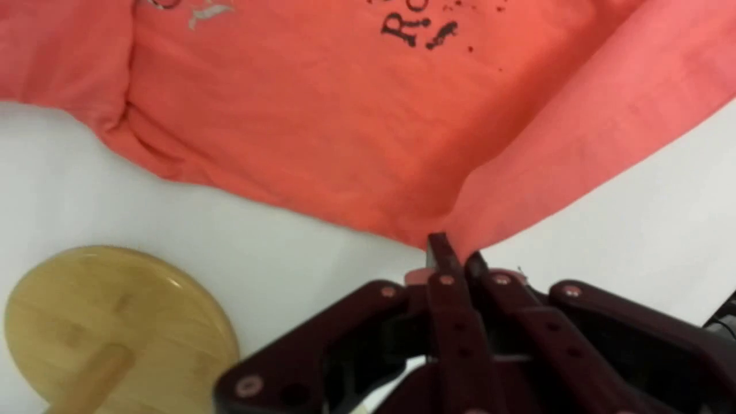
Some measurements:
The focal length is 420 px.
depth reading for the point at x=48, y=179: 261 mm
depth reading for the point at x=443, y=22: 216 mm
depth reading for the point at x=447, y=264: 140 mm
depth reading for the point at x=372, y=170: 245 mm
